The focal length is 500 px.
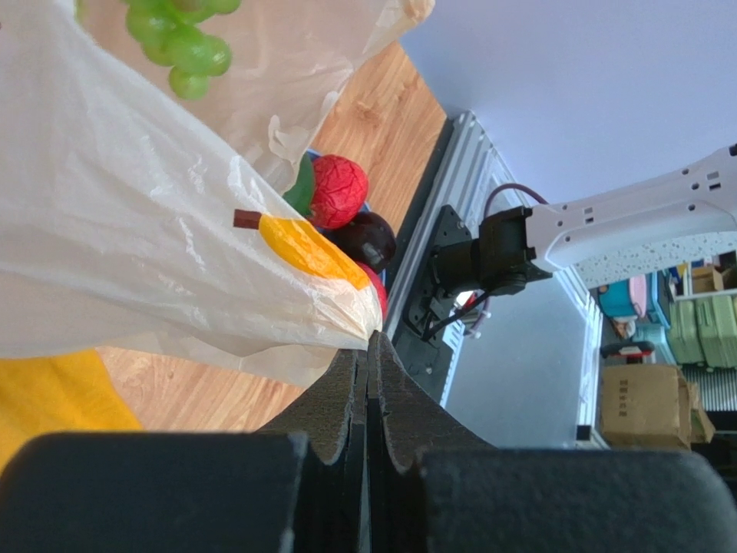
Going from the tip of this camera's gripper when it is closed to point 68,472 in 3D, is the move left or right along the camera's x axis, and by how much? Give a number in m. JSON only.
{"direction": "left", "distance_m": 0.019}

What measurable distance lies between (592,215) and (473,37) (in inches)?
14.65

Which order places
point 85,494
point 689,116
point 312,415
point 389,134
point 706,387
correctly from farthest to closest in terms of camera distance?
point 706,387
point 689,116
point 389,134
point 312,415
point 85,494

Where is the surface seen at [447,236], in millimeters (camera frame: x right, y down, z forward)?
(105, -54, 667)

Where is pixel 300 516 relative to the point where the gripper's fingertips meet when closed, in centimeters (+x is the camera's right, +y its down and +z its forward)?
(-0.5, -0.3, -11.4)

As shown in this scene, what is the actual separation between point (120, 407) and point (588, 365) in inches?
35.36

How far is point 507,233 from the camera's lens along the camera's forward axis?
54.6cm

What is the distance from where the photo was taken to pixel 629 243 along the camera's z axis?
47.0 cm

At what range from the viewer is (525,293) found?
832 mm

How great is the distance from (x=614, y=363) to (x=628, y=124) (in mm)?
2993

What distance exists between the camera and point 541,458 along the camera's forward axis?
3.3cm

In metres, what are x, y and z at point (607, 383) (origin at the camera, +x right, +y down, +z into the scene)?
(1.529, 0.685, 3.162)

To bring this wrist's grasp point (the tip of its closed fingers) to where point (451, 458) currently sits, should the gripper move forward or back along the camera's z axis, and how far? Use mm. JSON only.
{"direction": "back", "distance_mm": 116}

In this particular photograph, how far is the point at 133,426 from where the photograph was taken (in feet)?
1.081

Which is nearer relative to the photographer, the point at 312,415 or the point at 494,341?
the point at 312,415

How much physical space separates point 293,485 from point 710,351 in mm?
4226

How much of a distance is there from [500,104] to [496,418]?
482 millimetres

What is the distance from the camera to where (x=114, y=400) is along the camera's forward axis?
325 mm

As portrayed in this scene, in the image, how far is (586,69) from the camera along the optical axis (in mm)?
702

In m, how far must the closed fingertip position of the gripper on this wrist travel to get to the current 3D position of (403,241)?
0.476

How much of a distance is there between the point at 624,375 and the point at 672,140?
9.103 feet

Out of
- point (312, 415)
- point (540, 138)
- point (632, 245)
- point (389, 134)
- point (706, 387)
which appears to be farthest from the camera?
point (706, 387)

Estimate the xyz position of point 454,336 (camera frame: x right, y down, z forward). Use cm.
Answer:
(11.1, 7.8, 64.7)

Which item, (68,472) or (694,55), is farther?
(694,55)

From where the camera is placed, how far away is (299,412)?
87 mm

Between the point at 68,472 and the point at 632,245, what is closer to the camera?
the point at 68,472

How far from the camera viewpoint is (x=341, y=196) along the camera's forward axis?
44.9 centimetres
